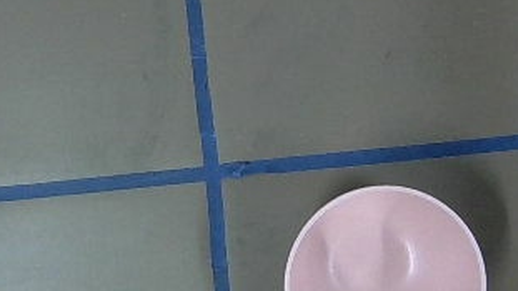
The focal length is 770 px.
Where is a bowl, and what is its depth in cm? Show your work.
Location: (385, 276)
Endpoints: (285, 286), (485, 286)
Apparent span = 485 − 285 = 200 px
Physical span ≈ 11.9 cm
Distance from the camera = focal length × physical span ÷ apparent span = 770 × 11.9 ÷ 200 = 45.8 cm
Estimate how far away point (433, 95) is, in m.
0.506
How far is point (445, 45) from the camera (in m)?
0.505
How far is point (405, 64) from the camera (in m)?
0.505
